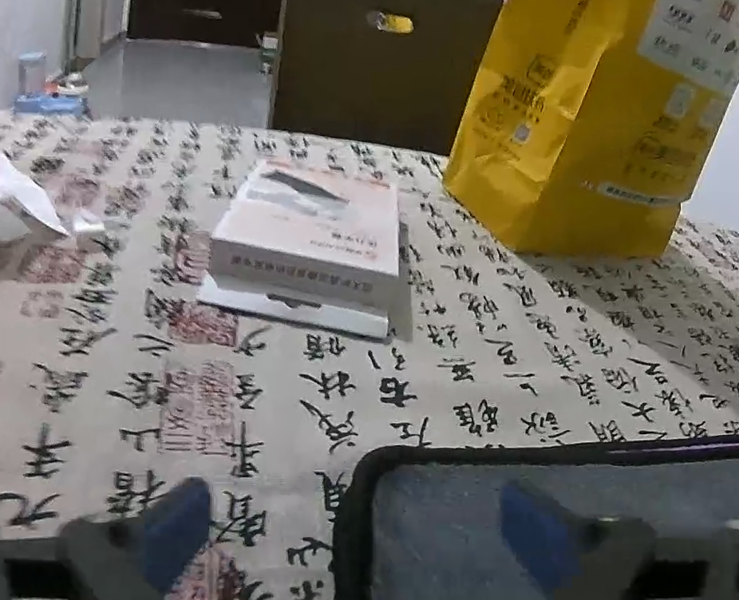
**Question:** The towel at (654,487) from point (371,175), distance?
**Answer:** In the real scene, the towel at (654,487) and point (371,175) are separated by 32.6 cm, point to point.

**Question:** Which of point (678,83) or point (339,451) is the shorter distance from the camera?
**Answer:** In this photo, of point (678,83) and point (339,451), the one closer to the camera is point (339,451).

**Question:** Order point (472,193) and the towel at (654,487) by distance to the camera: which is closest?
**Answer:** In this photo, of point (472,193) and the towel at (654,487), the one closer to the camera is the towel at (654,487).

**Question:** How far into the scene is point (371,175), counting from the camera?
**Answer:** The camera sees point (371,175) at a depth of 46.9 cm.

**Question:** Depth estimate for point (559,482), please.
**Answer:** From where the picture was taken, point (559,482) is about 21.7 cm away.

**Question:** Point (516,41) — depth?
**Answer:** The depth of point (516,41) is 39.3 cm.

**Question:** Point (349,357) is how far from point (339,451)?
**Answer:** Point (349,357) lies at a distance from point (339,451) of about 5.9 cm.

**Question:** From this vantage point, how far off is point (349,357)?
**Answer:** The camera is separated from point (349,357) by 27.1 cm.

